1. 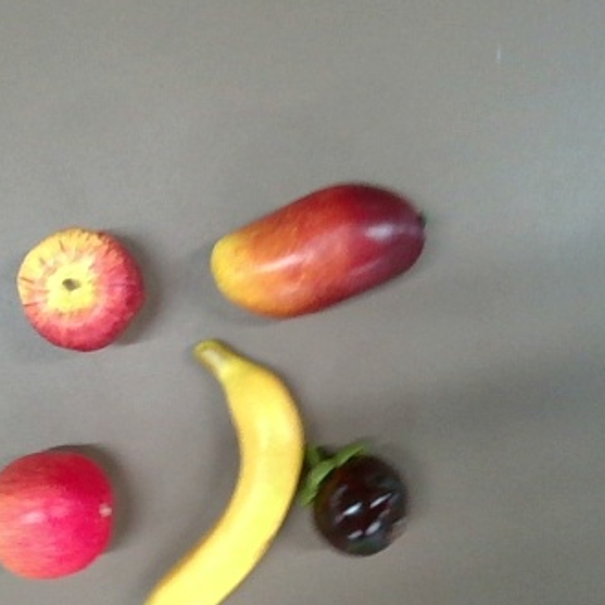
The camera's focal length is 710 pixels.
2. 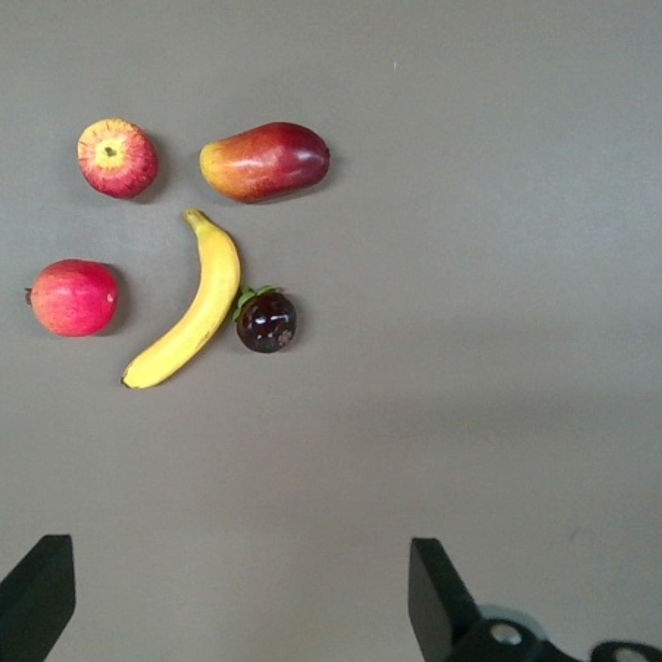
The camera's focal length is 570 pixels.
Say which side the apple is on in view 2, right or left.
Left.
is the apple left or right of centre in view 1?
Left.
